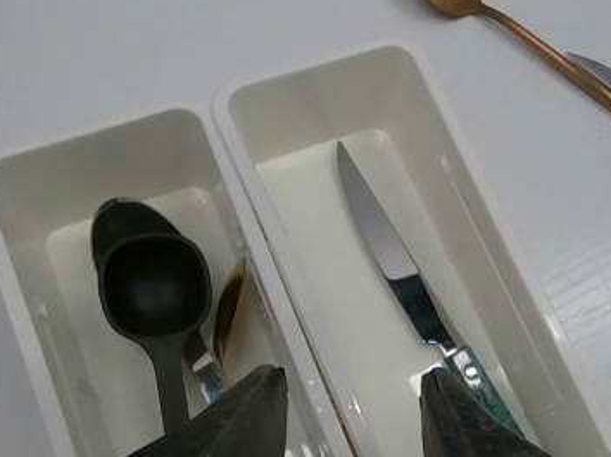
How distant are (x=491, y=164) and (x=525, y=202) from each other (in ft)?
0.090

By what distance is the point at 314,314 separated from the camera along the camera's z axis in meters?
0.258

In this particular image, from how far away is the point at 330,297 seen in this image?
1.050 feet

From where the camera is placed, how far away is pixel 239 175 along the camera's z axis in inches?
10.98

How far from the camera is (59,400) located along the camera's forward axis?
9.60 inches

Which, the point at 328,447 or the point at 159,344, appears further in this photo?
the point at 159,344

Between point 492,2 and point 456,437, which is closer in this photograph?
point 456,437

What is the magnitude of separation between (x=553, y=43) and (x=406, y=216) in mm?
145

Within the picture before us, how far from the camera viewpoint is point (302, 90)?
31.1 cm

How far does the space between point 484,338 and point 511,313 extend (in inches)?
1.33

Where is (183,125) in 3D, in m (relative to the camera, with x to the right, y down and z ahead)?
(-0.051, -0.043, 0.300)

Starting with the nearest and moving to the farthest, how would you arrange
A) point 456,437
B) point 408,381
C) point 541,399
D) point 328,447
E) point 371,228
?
point 456,437 < point 328,447 < point 541,399 < point 408,381 < point 371,228

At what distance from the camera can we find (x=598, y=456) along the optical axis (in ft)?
0.823

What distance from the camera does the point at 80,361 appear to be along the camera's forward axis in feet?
0.985

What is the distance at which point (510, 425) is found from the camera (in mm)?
292

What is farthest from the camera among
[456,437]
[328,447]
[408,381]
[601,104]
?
[601,104]

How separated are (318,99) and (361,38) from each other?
8.2cm

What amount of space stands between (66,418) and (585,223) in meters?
0.264

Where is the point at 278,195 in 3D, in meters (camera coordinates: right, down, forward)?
(-0.012, -0.015, 0.339)

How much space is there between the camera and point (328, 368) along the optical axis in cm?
24.9

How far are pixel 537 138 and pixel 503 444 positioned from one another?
0.301 m

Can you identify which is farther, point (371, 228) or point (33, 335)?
point (371, 228)

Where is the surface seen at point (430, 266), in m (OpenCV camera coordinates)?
(0.062, 0.019, 0.329)
